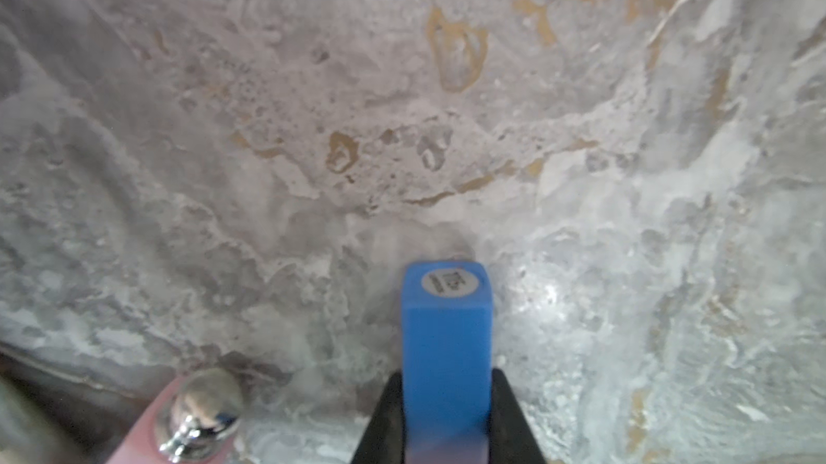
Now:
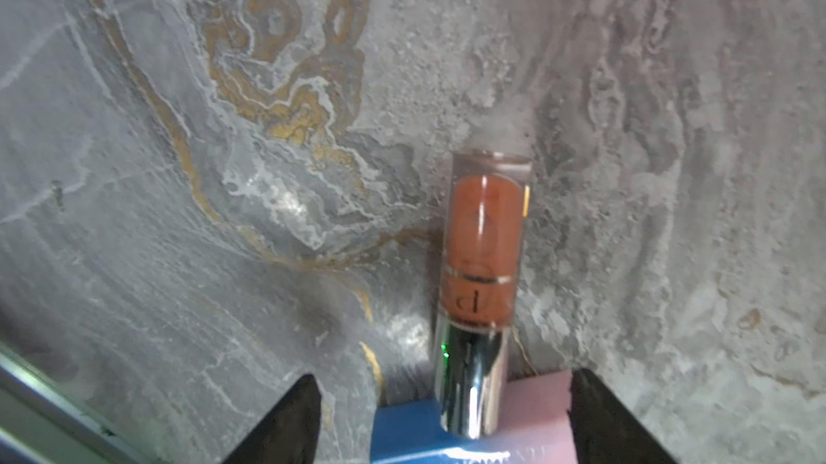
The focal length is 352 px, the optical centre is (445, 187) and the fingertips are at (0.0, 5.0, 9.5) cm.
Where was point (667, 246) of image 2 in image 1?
[133, 160]
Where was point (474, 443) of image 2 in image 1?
out of view
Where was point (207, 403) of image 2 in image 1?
out of view
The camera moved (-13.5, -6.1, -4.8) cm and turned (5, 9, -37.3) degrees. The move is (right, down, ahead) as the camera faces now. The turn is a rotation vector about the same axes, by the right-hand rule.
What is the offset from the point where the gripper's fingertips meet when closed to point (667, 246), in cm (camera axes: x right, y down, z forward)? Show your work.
Same point in image 1: (133, 160)
Lens distortion: small
Corrected for the turn = (133, 160) rotated by (-5, -9, 37.3) degrees = (120, -38)
Parallax in x = 120 - 667 = -547 px
Pixels from centre = 120 - 445 = -325 px
Depth = (focal length * move right - pixels from centre * move ahead) / parallax = (352 * (-13.5) - (-325) * (-4.8)) / (-547) = (-4752 - 1560) / (-547) = -6312 / (-547) = 11.5 cm
Right of the camera = (x - centre x) * depth / focal length = (667 - 445) * 11.5 / 352 = 7.3 cm
Down from the camera = (y - centre y) * depth / focal length = (246 - 187) * 11.5 / 352 = 1.9 cm
Offset = (right, down, depth) - fingertips = (7.3, 1.9, 11.5) - (0.0, 5.0, 9.5) = (7.3, -3.1, 2.0) cm
If I closed now, would that point be between the fingertips? no
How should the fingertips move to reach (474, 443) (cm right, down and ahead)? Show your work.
Same point in image 1: out of view, so can't triangulate
Estimated depth ≈ 10.5 cm
Right of the camera ≈ 0.9 cm
Down from the camera ≈ 7.2 cm
Offset = (right, down, depth) - fingertips = (0.9, 7.2, 10.5) - (0.0, 5.0, 9.5) = (0.9, 2.2, 1.0) cm
If I closed now, would that point be between the fingertips? no
